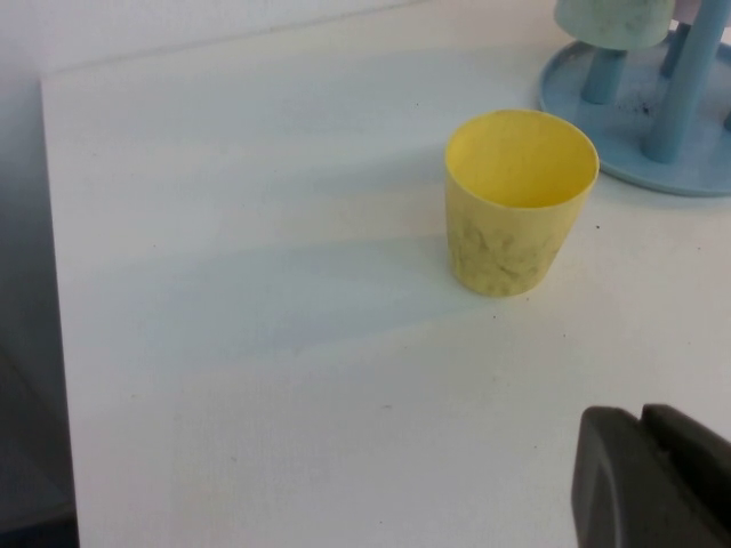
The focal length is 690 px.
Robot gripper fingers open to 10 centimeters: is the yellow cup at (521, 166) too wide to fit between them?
No
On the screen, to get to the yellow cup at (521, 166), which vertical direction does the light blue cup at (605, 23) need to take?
Down
